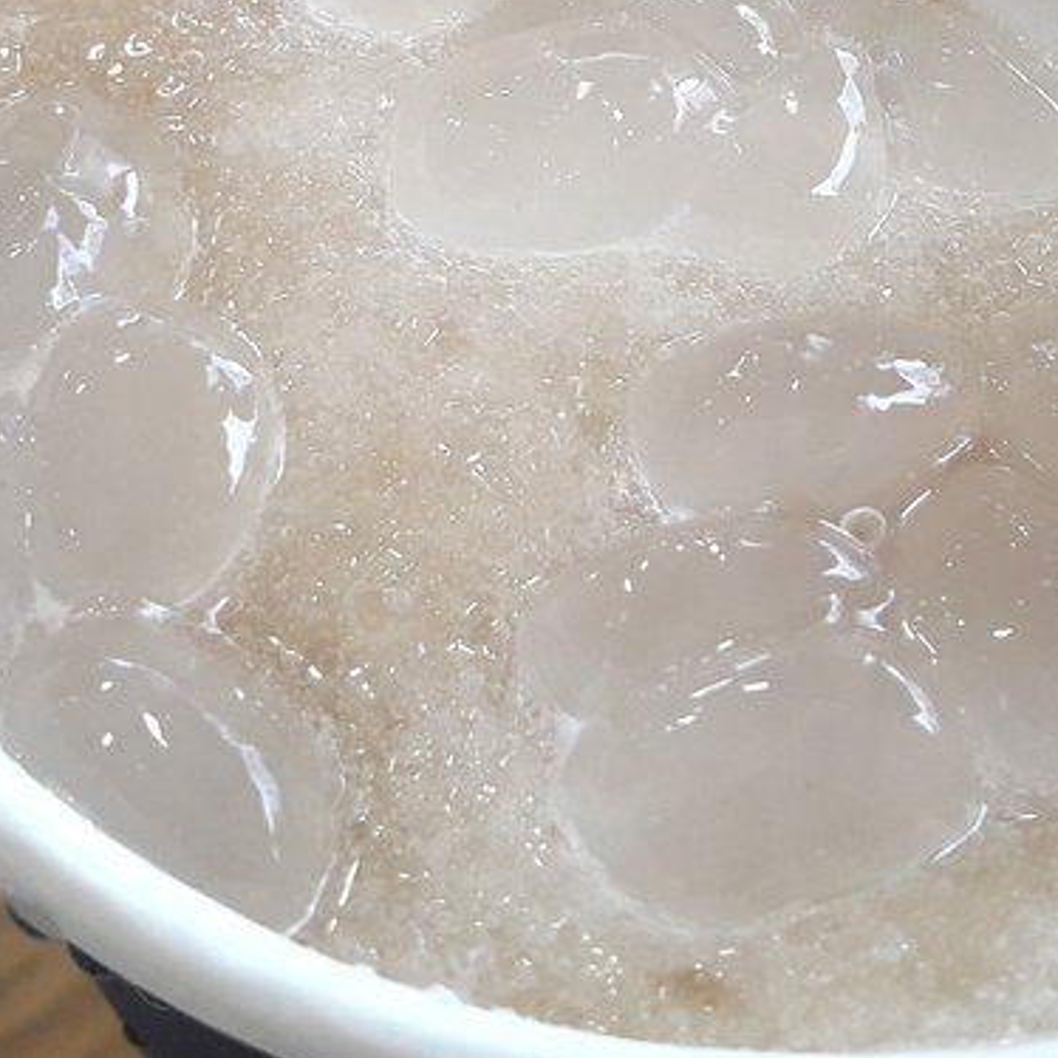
For this image, determine the depth of the ice cube at (768,782). 6.3 inches.
